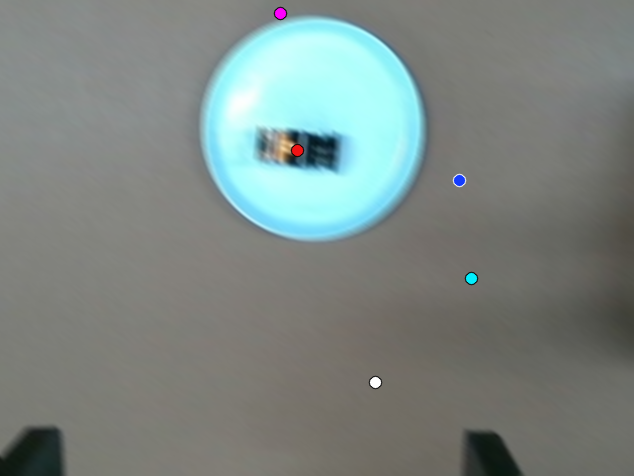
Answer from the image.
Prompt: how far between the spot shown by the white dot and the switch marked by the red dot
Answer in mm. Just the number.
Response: 223

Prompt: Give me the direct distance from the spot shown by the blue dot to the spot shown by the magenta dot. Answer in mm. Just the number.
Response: 213

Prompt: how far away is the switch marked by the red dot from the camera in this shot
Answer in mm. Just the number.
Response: 558

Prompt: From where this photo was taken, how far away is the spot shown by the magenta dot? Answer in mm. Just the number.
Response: 580

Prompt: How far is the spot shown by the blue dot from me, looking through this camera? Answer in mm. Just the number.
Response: 598

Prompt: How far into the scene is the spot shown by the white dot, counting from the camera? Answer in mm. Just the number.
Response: 623

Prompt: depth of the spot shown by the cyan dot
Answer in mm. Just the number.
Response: 609

